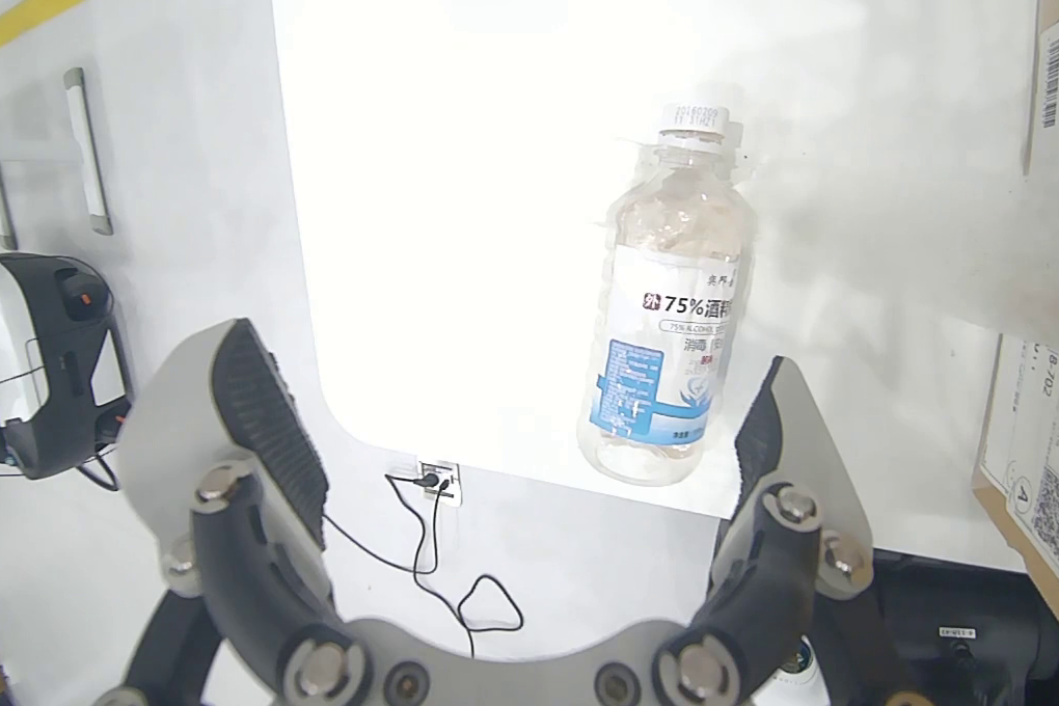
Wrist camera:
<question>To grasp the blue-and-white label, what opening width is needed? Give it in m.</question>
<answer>About 0.053 meters across.</answer>
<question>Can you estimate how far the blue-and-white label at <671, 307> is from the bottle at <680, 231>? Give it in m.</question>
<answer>I'd say 0.033 meters.</answer>
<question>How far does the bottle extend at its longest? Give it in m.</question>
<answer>0.178 meters.</answer>
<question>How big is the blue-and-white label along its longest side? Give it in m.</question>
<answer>Best guess, 0.087 meters.</answer>
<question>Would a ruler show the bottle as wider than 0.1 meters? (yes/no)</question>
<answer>no</answer>
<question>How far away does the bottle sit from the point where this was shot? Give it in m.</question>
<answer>Somewhere near 0.212 meters.</answer>
